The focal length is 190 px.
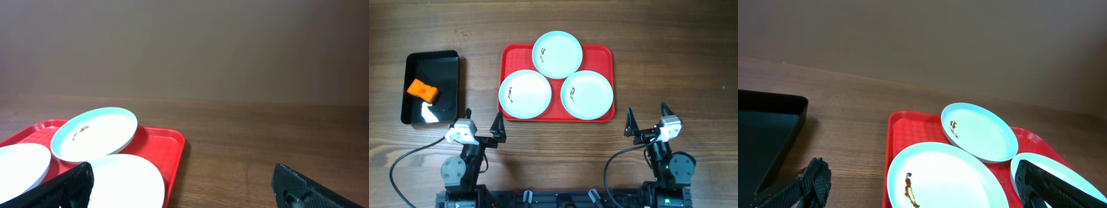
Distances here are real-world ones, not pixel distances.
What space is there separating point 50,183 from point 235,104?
0.568 m

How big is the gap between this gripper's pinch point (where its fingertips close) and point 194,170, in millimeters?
265

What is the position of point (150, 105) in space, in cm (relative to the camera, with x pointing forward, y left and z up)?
(60.5, 10.3, -0.7)

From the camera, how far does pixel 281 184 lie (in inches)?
3.42

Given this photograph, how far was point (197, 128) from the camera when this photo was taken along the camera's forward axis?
1.551 ft

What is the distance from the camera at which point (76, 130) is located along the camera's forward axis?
0.447 m

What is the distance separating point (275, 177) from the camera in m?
0.092

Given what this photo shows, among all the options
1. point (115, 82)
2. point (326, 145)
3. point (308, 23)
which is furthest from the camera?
point (115, 82)

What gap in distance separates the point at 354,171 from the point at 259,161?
162 mm

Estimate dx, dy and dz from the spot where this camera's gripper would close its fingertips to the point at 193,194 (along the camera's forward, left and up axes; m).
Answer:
(0.202, -0.017, -0.110)

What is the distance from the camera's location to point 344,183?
0.306 metres

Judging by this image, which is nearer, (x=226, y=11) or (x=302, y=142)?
(x=302, y=142)

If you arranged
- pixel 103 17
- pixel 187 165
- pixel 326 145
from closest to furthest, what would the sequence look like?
1. pixel 187 165
2. pixel 326 145
3. pixel 103 17

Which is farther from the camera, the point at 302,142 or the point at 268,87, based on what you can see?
the point at 268,87

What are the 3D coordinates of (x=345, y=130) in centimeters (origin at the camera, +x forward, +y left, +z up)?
(44.3, -39.0, -6.6)

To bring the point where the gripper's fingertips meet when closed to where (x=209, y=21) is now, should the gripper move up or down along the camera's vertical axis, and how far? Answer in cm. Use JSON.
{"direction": "up", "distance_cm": 26.3}

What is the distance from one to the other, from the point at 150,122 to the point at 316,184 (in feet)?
1.505

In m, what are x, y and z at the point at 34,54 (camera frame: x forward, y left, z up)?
(0.662, 0.529, 0.174)

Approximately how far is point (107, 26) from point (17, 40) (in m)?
0.353

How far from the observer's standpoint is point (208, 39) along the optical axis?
0.544 m

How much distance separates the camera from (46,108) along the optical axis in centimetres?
61.1

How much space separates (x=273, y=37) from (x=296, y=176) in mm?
526

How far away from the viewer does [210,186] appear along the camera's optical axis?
30.9 centimetres

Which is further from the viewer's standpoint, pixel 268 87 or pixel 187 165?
pixel 268 87

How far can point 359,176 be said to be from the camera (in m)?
0.320

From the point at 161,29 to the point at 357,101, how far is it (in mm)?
618

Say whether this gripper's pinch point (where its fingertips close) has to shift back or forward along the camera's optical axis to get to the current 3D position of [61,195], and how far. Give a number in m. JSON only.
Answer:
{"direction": "back", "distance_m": 0.023}
